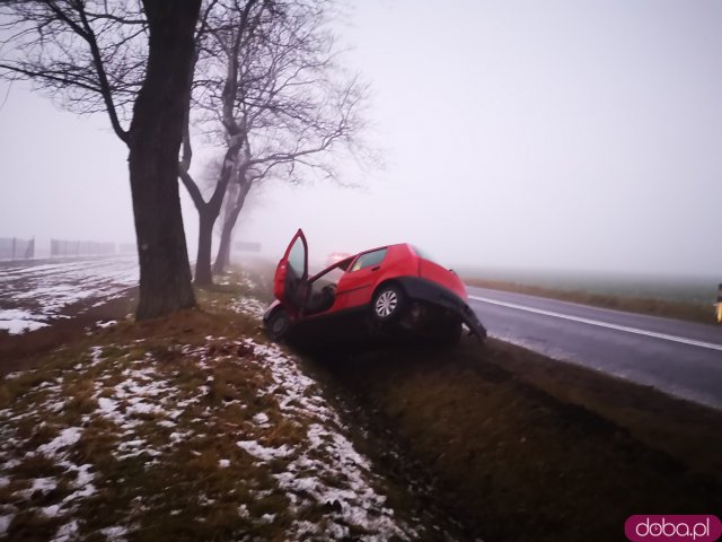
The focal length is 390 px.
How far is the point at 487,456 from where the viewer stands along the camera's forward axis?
160 inches

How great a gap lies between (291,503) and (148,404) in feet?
7.04

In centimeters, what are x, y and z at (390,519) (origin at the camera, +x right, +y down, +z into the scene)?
(23, 190, 295)

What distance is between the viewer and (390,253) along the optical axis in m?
6.43

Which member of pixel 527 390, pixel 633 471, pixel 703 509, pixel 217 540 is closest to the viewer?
pixel 217 540

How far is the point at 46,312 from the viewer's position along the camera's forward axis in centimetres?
953

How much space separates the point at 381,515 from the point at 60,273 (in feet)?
73.3

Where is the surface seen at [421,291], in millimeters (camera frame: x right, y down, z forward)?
(919, 318, 5871)

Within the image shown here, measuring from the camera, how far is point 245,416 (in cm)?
415

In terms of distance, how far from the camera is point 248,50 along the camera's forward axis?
419 inches

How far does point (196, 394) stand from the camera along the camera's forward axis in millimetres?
4383

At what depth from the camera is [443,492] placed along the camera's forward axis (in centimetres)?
379

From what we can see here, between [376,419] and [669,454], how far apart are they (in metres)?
3.12

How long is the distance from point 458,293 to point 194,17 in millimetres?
6973

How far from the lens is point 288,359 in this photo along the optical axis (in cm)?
635

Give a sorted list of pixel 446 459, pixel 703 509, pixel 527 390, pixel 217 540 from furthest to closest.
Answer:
pixel 527 390, pixel 446 459, pixel 703 509, pixel 217 540

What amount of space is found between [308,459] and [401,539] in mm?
1124

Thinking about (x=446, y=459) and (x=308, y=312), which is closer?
(x=446, y=459)

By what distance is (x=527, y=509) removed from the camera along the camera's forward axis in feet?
11.0

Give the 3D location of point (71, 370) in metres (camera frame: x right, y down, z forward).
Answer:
(-3.74, 1.29, 4.98)

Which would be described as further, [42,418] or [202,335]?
[202,335]

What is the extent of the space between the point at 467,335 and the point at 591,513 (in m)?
4.84
